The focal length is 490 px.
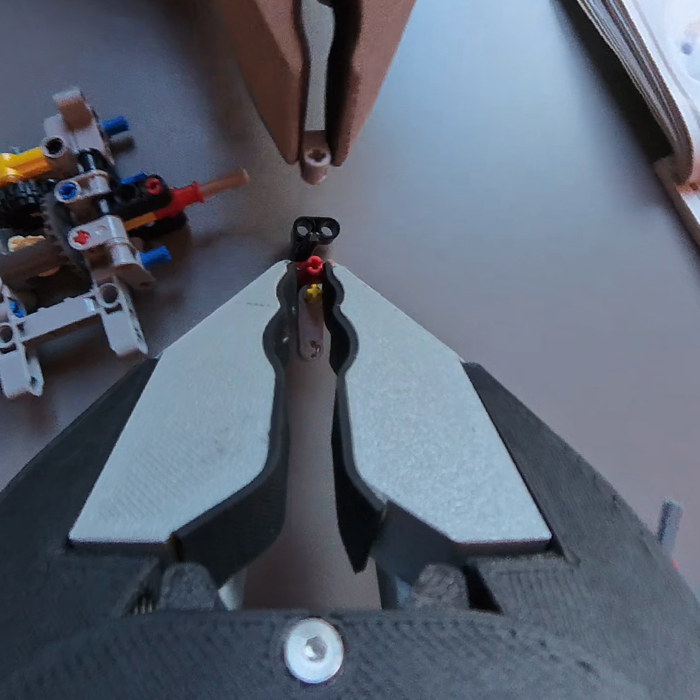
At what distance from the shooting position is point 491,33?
18.8 cm

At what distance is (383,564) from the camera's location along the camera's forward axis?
7.7 centimetres

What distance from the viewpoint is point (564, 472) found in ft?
0.26

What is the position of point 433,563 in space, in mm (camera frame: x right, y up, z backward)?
(11, -28, -68)

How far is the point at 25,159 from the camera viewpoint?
13.7 cm

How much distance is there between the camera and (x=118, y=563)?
6.2 centimetres

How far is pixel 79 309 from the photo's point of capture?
0.454ft

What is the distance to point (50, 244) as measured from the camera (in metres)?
0.13

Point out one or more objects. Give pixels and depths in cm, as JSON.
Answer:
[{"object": "small assembly", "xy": [311, 299], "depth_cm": 14.3}]

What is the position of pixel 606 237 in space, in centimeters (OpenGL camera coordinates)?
(8.9, 4.1, -17.7)

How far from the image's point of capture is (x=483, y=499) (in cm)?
7.3
